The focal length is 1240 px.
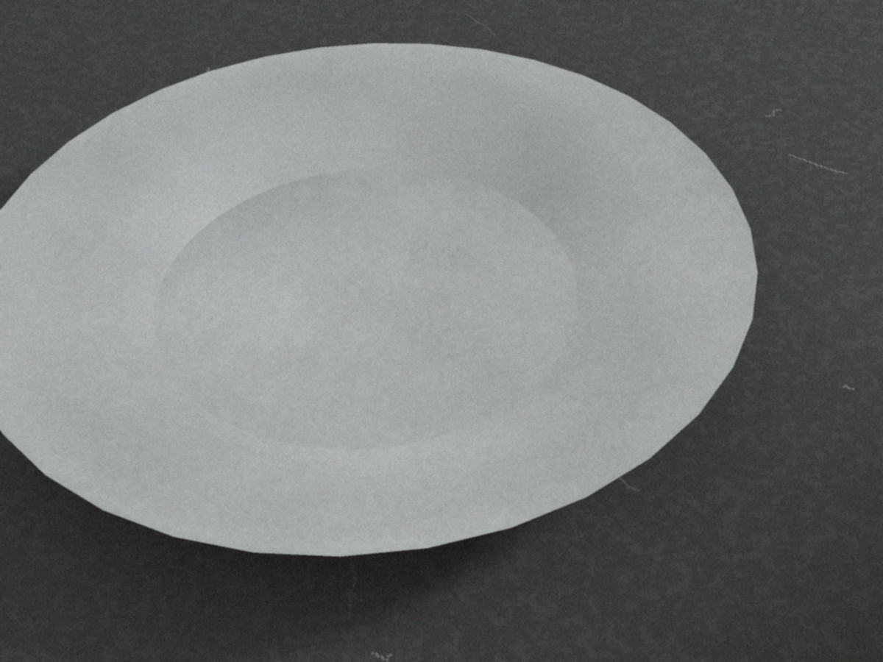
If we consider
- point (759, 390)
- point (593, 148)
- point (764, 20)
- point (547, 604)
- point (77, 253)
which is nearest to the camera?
point (547, 604)

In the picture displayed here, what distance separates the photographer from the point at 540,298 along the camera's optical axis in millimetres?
272

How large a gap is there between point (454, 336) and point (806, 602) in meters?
0.090

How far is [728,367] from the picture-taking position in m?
0.234

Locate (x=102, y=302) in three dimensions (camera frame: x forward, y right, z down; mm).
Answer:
(268, -73, -6)

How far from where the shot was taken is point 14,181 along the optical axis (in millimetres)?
318

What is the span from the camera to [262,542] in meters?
0.207

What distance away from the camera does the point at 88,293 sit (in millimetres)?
268

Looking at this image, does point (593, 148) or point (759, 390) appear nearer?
point (759, 390)

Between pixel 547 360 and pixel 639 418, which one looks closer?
pixel 639 418

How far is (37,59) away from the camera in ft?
1.190

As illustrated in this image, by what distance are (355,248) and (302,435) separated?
59 millimetres

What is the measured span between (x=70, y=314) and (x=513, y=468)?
4.06 inches

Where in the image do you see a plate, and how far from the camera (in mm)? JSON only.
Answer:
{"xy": [366, 299], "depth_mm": 274}

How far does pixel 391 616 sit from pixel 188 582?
0.038 meters

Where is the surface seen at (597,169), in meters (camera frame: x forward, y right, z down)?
(0.293, 0.037, -0.038)

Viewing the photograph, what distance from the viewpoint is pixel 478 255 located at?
0.930 ft

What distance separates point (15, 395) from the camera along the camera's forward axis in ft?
0.776
